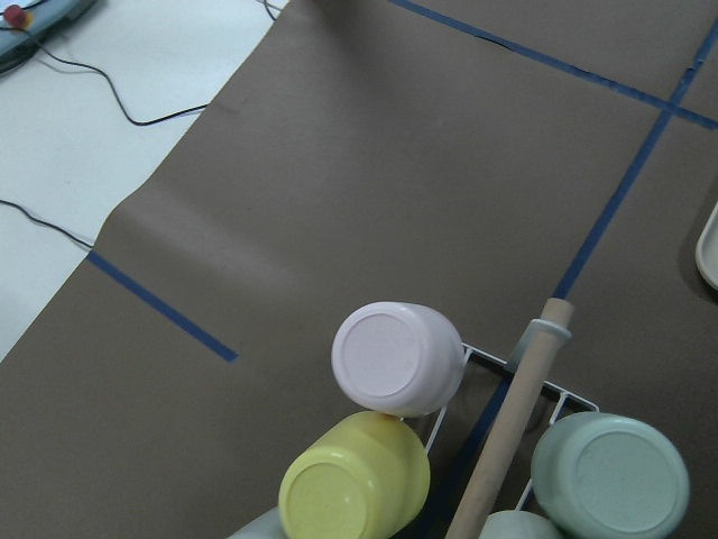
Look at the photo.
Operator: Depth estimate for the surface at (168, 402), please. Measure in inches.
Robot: About 18.0 inches.
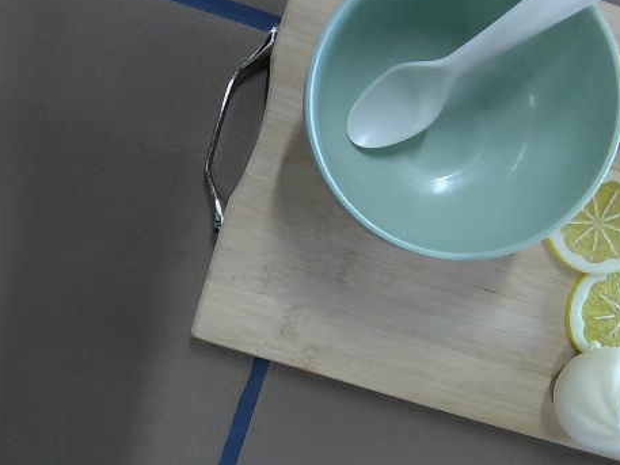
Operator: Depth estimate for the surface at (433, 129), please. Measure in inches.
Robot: About 12.9 inches.
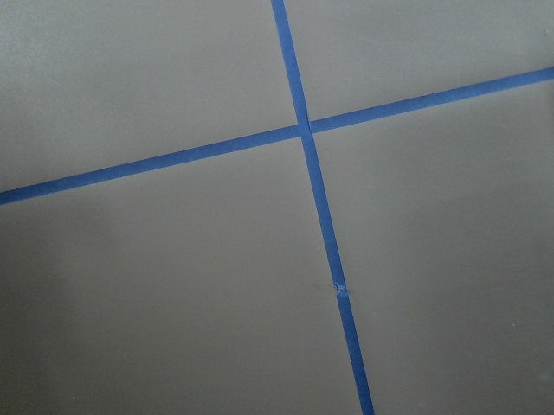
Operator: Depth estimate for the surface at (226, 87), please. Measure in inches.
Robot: About 12.9 inches.
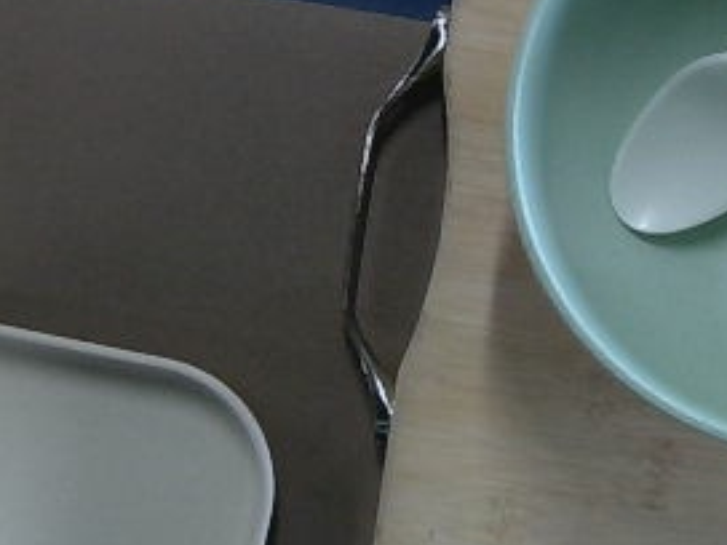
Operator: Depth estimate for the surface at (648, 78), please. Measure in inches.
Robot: About 11.4 inches.
